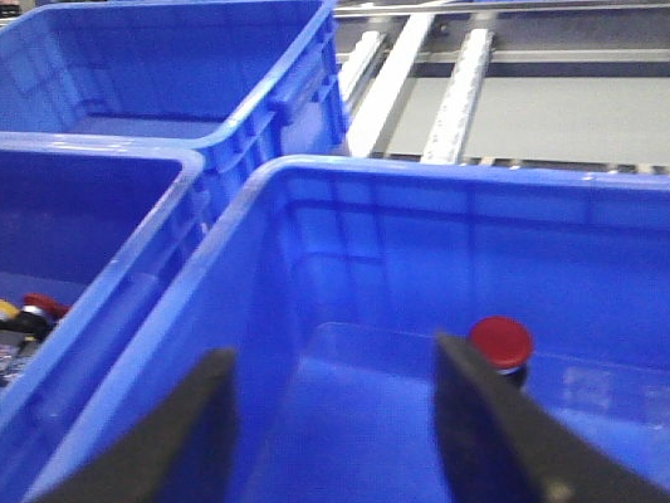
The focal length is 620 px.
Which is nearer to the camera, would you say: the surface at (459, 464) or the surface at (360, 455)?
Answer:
The surface at (459, 464)
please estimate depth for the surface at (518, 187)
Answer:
Roughly 38.0 cm
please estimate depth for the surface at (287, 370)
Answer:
Roughly 47.6 cm
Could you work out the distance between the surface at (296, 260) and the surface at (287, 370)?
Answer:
Roughly 8.4 cm
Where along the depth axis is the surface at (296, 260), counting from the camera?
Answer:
Roughly 46.9 cm
